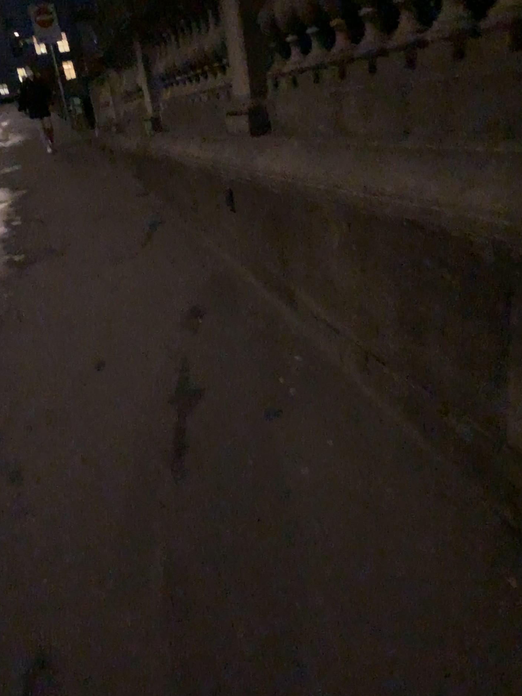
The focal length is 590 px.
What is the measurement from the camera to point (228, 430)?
2.26 metres

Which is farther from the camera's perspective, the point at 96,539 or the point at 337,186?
the point at 337,186

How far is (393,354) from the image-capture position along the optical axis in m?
2.07

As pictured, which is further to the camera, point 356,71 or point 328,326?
point 328,326

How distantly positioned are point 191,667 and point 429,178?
1418 mm

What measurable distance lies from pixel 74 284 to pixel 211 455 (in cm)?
238

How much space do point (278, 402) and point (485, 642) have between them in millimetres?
1189

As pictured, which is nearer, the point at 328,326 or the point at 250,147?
the point at 328,326

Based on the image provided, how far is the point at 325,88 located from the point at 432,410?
4.85 ft

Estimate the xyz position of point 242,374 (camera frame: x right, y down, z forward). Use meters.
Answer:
(-0.08, 0.12, 2.62)

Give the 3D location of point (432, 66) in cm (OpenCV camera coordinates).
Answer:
(55, -90, 188)

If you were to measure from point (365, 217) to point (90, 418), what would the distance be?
1369 mm

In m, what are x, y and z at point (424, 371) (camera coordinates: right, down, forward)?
(0.52, 0.07, 1.91)

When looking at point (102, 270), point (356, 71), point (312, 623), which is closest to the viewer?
point (312, 623)

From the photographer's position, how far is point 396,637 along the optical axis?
141cm

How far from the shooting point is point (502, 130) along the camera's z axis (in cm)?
152

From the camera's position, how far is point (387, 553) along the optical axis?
164cm

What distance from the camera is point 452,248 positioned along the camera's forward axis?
1.59 m

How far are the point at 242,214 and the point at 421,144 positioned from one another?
5.49 feet

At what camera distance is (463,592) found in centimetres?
150

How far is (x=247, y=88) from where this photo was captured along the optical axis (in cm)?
327

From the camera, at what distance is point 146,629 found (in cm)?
154

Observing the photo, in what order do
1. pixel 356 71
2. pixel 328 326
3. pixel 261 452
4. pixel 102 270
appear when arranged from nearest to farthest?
pixel 261 452 → pixel 356 71 → pixel 328 326 → pixel 102 270
